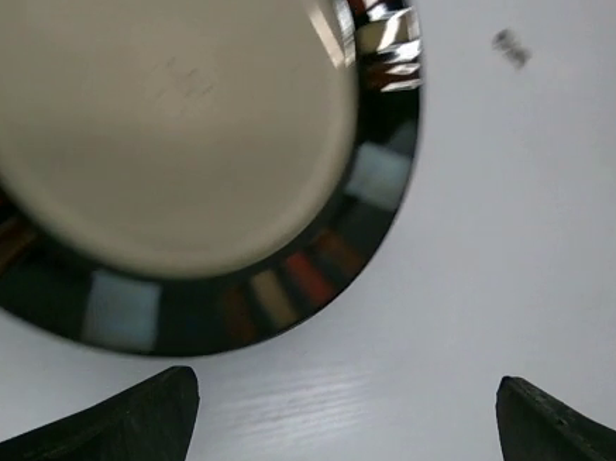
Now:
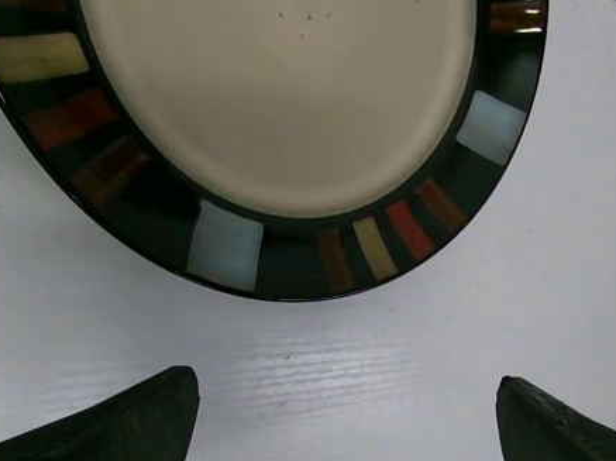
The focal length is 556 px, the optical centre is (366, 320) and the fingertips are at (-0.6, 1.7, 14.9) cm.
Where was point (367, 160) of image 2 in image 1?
[260, 217]
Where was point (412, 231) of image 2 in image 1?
[310, 279]
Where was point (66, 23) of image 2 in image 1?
out of view
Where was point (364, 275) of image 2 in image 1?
[265, 325]
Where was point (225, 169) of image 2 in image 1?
[115, 238]
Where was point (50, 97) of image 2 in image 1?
out of view
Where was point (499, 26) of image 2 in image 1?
[372, 86]
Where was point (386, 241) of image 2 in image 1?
[285, 291]
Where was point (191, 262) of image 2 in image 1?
[85, 330]
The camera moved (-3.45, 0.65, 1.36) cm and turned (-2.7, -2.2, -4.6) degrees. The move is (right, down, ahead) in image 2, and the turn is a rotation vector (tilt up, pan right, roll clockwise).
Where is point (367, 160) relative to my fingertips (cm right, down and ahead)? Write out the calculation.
Match in image 1: (260, 217)
Lens distortion: small
With the camera's turn undone = (260, 217) rotated by (2.7, 2.2, 4.6) degrees = (291, 183)
Shift in x = 291 - 367 = -76 px
Pixels from centre = 291 - 366 = -75 px
Depth = (focal length · move right - pixels from centre · move ahead) / shift = (556 · (-3.45) - (-75) · 1.36) / (-76) = (-1918.2 - (-102)) / (-76) = -1816.2 / (-76) = 23.9 cm
Right of the camera = (x - centre x) · depth / focal length = (367 - 366) · 23.9 / 556 = 0.0 cm
Down from the camera = (y - centre y) · depth / focal length = (160 - 320) · 23.9 / 556 = -6.9 cm
Offset = (right, down, depth) - fingertips = (0.0, -6.9, 23.9) - (-0.6, 1.7, 14.9) = (0.6, -8.6, 9.0) cm
Would the fingertips close on that exact spot? no
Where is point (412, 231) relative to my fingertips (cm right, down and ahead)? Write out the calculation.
Match in image 1: (310, 279)
Lens distortion: small
With the camera's turn undone = (310, 279) rotated by (2.7, 2.2, 4.6) degrees = (336, 249)
Shift in x = 336 - 412 = -76 px
Pixels from centre = 336 - 366 = -30 px
Depth = (focal length · move right - pixels from centre · move ahead) / shift = (556 · (-3.45) - (-30) · 1.36) / (-76) = (-1918.2 - (-40.8)) / (-76) = -1877.4 / (-76) = 24.7 cm
Right of the camera = (x - centre x) · depth / focal length = (412 - 366) · 24.7 / 556 = 2.0 cm
Down from the camera = (y - centre y) · depth / focal length = (231 - 320) · 24.7 / 556 = -4.0 cm
Offset = (right, down, depth) - fingertips = (2.0, -4.0, 24.7) - (-0.6, 1.7, 14.9) = (2.6, -5.7, 9.8) cm
Would the fingertips close on that exact spot? no
